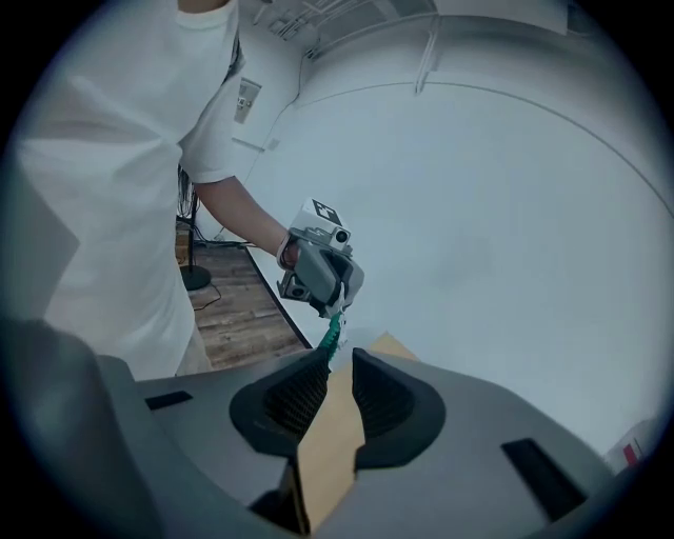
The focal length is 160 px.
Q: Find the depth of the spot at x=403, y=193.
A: 74.4 centimeters
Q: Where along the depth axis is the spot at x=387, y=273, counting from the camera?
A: 81.7 centimeters
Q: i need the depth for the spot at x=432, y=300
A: 66.9 centimeters
